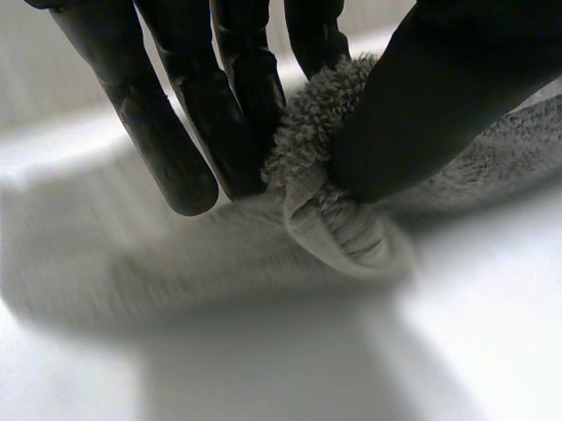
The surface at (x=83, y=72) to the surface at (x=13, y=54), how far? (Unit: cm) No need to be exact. 9 cm
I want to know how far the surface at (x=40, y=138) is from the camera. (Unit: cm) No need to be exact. 41 cm
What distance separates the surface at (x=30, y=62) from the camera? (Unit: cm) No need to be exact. 62 cm
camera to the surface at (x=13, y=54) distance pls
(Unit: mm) 609 mm
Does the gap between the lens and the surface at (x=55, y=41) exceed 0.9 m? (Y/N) N
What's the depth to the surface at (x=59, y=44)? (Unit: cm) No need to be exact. 62 cm
